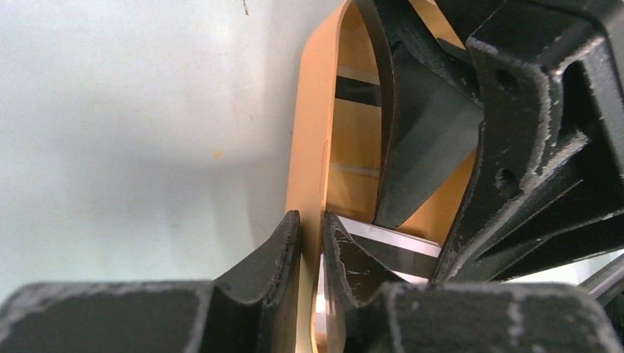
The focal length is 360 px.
Question: Give me the depth of the surface at (476,263). I need it in meters. Number only.
Answer: 0.13

Question: At what distance from the camera does the surface at (264,56) appear (meters)? Number only.
Answer: 0.18

Question: Would you say the surface at (92,117) sits under 0.2 m away from the camera? Answer yes or no.
Answer: yes

Question: How far from the camera would you say the surface at (50,25) is (meters)? Number only.
Answer: 0.13

Question: How far off is the surface at (116,132) from the surface at (50,25) (meters)? Number only.
Answer: 0.04

